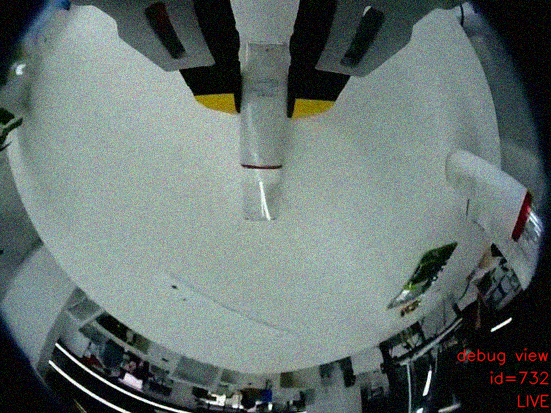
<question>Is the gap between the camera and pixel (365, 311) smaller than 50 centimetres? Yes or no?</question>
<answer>Yes.</answer>
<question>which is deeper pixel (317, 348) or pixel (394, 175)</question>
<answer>Pixel (317, 348).</answer>
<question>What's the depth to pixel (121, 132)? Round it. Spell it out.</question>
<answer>Thirteen centimetres.</answer>
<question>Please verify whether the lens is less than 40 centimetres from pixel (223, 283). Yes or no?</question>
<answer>Yes.</answer>
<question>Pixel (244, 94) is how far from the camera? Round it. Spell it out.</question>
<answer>Nine centimetres.</answer>
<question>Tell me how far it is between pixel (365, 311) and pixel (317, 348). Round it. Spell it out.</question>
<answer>Twenty-two centimetres.</answer>
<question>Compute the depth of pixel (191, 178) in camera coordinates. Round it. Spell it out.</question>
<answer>Fifteen centimetres.</answer>
